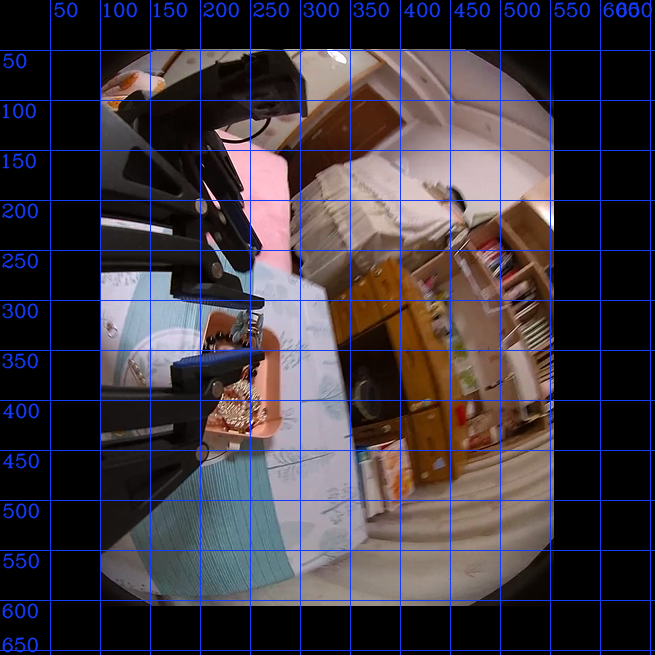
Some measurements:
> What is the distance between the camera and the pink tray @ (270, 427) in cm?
28.8 cm
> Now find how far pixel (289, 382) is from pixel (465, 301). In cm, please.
138.4 cm
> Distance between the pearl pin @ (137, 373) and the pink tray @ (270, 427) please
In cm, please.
21.1 cm
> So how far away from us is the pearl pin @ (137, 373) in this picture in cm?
21.2 cm
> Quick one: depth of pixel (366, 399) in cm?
119.4 cm
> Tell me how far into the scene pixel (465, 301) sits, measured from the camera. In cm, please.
118.9 cm
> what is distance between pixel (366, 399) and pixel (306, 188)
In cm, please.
220.7 cm
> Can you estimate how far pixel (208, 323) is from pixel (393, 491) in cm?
75.2 cm
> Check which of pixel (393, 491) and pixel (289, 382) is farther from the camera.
Pixel (393, 491)
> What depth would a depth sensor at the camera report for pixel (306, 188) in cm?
203.7 cm
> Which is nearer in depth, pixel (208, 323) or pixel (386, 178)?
Pixel (208, 323)
